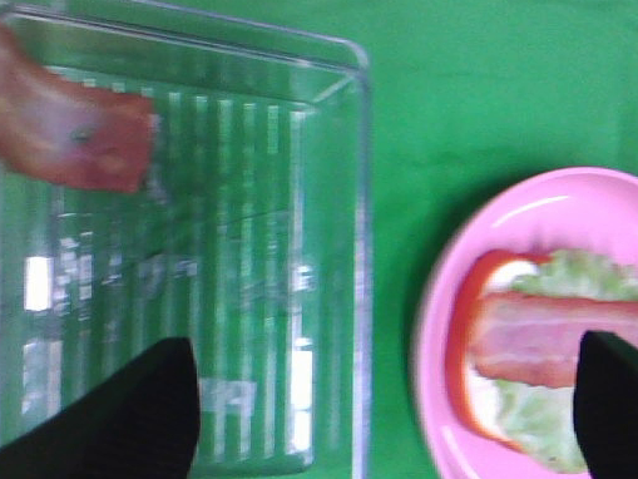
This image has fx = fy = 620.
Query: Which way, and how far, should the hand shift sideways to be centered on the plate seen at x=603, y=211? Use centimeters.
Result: right by 12.7 cm
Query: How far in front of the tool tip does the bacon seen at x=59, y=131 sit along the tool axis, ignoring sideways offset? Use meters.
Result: 0.142 m
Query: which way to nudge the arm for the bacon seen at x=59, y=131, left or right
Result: left
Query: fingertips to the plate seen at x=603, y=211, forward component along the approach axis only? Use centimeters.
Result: 22.5 cm
